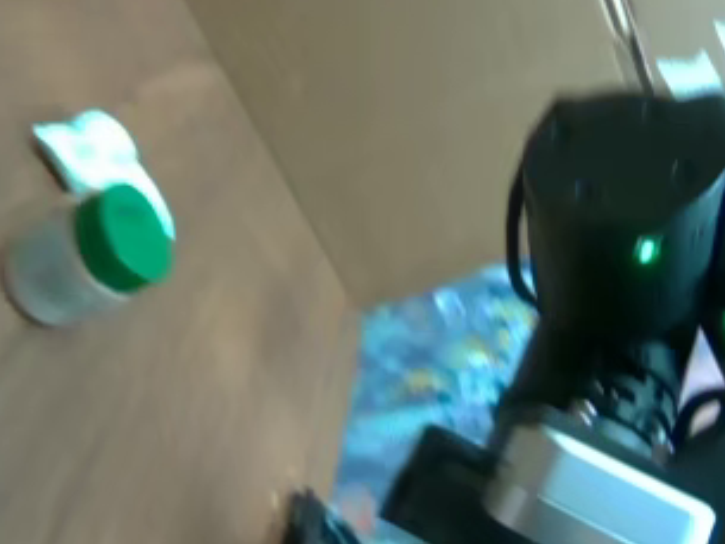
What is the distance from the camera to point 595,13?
0.86 metres

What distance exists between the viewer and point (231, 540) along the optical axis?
22.79 inches

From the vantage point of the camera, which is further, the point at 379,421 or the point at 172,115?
the point at 379,421

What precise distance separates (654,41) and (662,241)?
2.412 ft

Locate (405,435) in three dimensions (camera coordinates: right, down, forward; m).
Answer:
(0.061, 0.243, 1.155)

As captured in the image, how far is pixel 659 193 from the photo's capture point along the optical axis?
8.62 inches

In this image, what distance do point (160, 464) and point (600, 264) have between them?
0.39m

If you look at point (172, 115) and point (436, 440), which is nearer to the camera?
point (436, 440)

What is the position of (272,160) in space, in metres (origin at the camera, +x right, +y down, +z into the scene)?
(-0.115, -0.140, 0.963)

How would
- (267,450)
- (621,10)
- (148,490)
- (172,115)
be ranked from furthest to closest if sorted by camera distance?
(621,10) → (172,115) → (267,450) → (148,490)

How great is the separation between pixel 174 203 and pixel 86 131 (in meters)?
0.14

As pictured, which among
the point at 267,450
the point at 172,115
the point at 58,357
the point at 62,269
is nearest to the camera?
the point at 62,269

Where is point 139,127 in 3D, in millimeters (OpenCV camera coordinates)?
(-203, -131, 685)

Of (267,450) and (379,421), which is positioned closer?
(267,450)

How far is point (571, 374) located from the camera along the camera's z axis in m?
0.26

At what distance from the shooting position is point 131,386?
1.758 feet

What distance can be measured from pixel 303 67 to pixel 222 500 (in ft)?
1.74

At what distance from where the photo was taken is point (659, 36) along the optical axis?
2.848 feet

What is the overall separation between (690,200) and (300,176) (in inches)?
30.61

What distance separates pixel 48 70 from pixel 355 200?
18.16 inches

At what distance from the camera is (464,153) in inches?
36.95

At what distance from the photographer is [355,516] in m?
1.23

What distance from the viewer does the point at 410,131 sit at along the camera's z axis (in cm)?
93.2
